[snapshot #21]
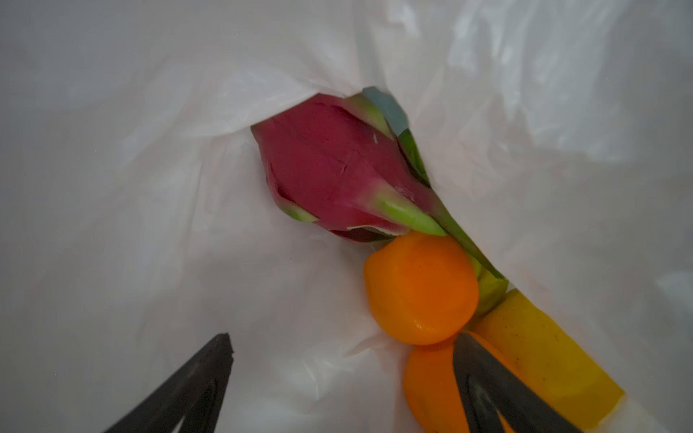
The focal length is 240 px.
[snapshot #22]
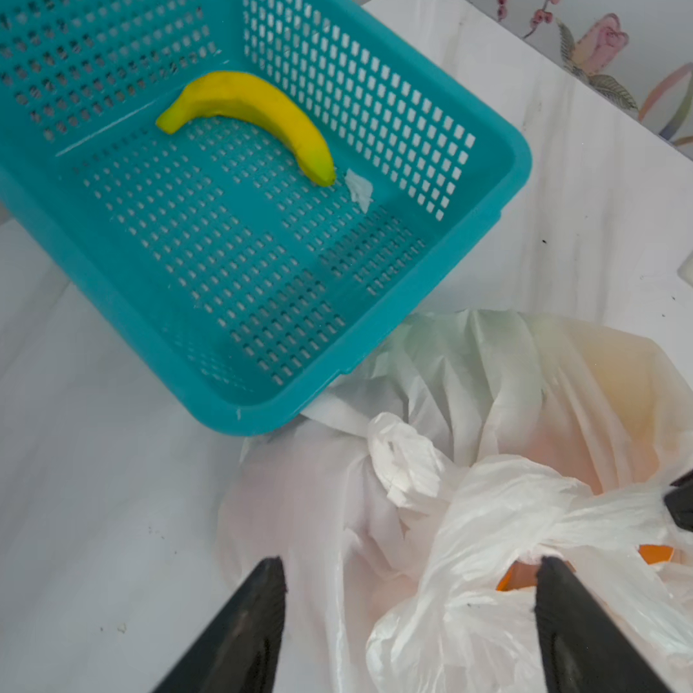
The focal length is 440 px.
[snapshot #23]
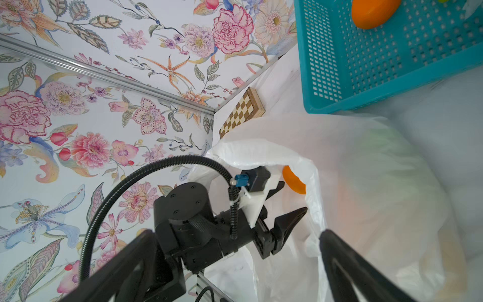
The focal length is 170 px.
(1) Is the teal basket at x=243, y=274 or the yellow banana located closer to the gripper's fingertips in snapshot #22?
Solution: the teal basket
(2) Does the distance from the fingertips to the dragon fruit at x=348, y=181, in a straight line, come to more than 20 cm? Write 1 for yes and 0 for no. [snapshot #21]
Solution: 0
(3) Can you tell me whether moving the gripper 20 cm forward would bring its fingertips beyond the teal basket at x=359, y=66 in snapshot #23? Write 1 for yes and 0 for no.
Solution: 0
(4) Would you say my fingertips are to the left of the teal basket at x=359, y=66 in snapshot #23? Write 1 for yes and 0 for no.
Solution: 1
